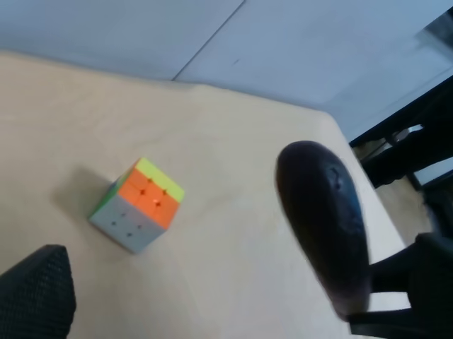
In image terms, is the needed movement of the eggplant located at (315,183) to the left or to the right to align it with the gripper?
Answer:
left
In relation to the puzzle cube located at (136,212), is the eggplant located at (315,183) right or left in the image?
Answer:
right
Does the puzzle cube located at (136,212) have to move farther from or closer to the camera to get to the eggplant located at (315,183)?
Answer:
closer
